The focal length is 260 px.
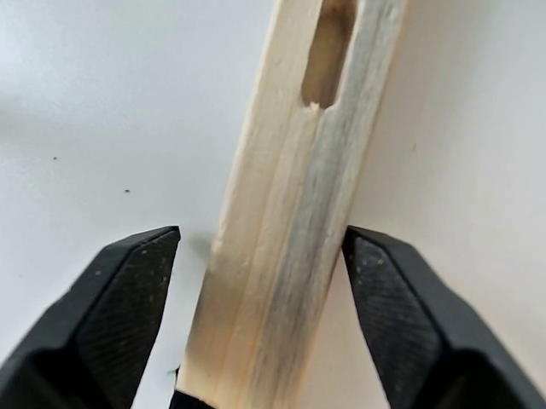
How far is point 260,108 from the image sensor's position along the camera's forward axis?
83 mm

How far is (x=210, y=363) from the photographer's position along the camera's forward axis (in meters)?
0.09

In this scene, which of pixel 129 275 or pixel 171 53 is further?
pixel 171 53

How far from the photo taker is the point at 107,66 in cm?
10.4

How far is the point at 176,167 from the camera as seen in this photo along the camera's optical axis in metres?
0.10

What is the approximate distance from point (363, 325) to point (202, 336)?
0.05 metres

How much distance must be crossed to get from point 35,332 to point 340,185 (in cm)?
8.4

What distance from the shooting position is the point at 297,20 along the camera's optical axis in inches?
3.21

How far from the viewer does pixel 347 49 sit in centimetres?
8.0

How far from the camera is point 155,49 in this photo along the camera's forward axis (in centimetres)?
10.3

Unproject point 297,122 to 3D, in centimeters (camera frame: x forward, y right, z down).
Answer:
(8.2, 0.9, -3.1)

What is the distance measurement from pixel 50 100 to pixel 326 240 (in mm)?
124

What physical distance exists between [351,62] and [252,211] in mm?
54

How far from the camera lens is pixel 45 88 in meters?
0.11

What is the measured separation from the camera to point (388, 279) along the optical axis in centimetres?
6.6

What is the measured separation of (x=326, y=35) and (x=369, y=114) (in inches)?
1.22

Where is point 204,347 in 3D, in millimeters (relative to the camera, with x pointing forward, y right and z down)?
(88, -22, 44)

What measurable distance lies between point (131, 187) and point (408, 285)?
0.336 feet

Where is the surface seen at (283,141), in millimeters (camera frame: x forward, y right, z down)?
(83, 5, -25)
